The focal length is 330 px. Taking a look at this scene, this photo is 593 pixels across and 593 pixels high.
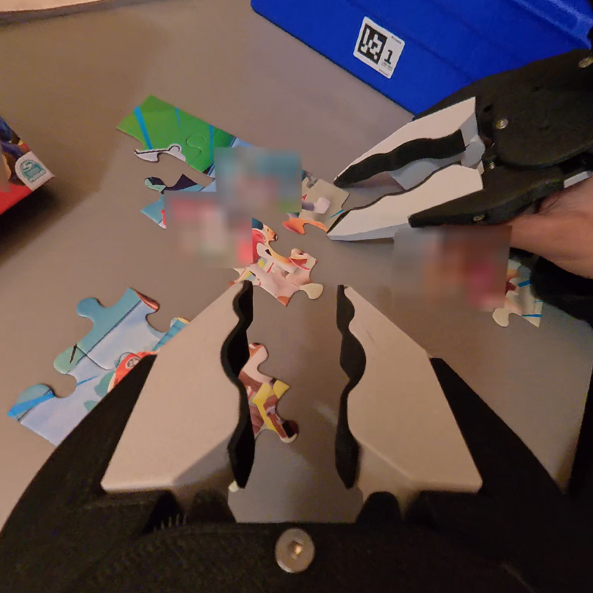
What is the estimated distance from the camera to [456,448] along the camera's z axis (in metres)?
0.07

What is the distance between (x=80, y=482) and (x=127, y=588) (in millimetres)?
25

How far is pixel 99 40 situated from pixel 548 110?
1.077 ft

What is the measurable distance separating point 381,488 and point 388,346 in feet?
0.14

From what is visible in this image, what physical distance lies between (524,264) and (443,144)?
0.13 metres

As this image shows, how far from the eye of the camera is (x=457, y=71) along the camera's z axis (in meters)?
0.28

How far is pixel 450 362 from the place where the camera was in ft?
0.74

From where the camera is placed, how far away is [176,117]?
272 millimetres

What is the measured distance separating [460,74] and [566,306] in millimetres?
198

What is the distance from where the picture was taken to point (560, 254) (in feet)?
0.64

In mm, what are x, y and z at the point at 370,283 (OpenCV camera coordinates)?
(54, -7, 241)

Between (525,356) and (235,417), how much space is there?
245mm

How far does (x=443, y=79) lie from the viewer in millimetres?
290

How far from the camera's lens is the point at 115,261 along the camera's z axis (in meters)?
0.21

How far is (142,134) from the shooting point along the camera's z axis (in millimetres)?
259

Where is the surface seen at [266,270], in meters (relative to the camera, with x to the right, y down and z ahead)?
(-0.021, -0.016, 0.230)

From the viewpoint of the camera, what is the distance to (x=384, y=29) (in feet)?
0.95

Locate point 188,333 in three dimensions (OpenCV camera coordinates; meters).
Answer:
(-0.033, 0.013, 0.103)
